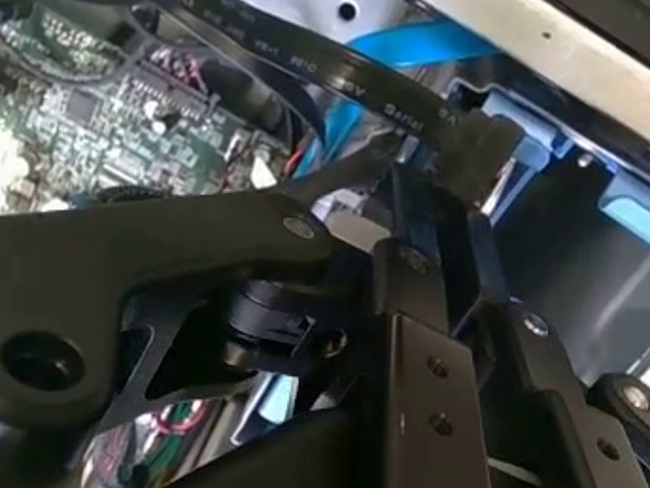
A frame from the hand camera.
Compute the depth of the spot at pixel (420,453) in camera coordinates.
Approx. 0.078 m
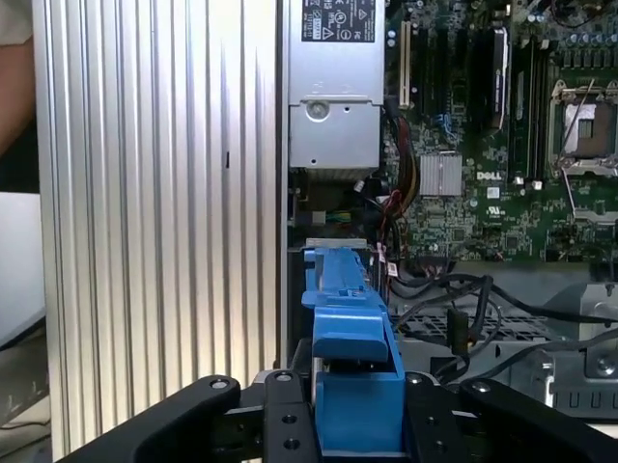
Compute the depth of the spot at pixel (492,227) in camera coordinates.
Approx. 0.416 m
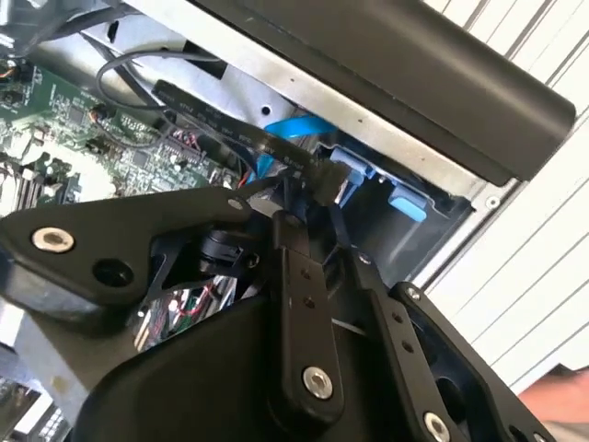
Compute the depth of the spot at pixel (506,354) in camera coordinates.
Approx. 0.382 m
